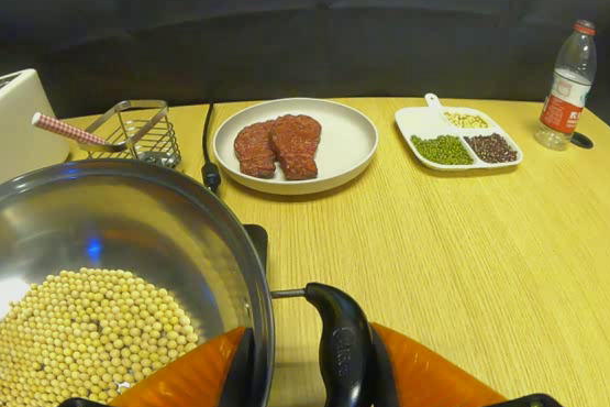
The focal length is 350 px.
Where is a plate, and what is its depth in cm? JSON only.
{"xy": [348, 131], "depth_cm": 47.9}
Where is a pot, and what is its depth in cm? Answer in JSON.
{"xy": [90, 213], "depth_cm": 22.6}
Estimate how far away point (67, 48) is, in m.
0.480
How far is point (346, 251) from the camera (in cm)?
32.5
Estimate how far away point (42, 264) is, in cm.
21.4
